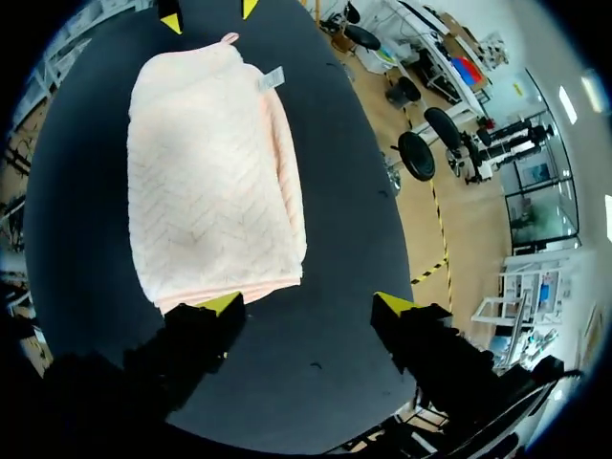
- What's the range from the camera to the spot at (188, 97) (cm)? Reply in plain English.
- Relative to the camera, the spot at (188, 97) sits at a depth of 16.4 cm.
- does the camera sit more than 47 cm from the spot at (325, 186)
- No.
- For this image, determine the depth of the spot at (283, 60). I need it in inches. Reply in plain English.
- Along the camera's viewing axis, the spot at (283, 60) is 10.2 in out.
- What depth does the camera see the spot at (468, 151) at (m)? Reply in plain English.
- The spot at (468, 151) sits 1.611 m from the camera.
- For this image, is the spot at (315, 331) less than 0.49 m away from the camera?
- Yes.
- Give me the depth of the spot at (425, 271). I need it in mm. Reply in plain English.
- The depth of the spot at (425, 271) is 1241 mm.
